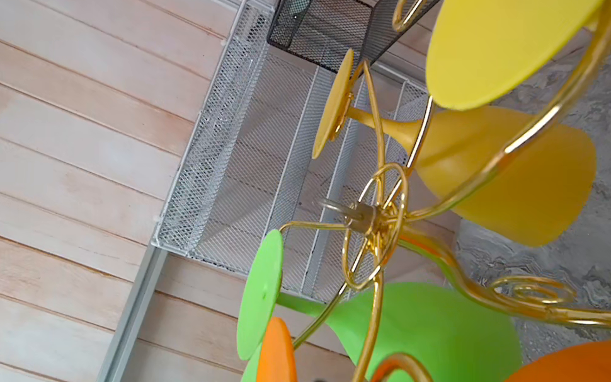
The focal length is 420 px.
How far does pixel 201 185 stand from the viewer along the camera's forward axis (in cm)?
55.8

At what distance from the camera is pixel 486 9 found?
4.83 inches

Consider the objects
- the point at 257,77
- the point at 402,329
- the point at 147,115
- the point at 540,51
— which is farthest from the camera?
the point at 147,115

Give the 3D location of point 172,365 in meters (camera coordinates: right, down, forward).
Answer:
(-0.193, 0.231, 0.610)

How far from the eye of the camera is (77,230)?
0.59 meters

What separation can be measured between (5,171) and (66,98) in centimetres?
12.5

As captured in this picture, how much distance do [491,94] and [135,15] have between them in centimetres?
67.0

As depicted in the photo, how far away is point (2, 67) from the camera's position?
585mm

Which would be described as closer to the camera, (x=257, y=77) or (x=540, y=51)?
(x=540, y=51)

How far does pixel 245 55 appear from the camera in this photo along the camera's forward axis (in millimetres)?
608

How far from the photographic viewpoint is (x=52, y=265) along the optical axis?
1.899 ft

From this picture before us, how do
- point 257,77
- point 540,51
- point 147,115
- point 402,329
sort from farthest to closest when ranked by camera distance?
1. point 147,115
2. point 257,77
3. point 402,329
4. point 540,51

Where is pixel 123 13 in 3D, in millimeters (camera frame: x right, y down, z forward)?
(-286, -260, 640)

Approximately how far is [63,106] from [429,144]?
0.55 meters

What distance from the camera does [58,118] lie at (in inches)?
23.58

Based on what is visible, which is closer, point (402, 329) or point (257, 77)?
point (402, 329)

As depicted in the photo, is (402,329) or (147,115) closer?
(402,329)

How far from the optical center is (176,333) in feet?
2.02

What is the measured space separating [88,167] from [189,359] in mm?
298

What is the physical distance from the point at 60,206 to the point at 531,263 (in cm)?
63.0

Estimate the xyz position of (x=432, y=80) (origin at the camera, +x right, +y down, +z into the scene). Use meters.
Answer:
(0.040, -0.033, 0.134)

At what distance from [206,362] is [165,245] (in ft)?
0.64

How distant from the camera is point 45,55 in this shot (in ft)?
1.98
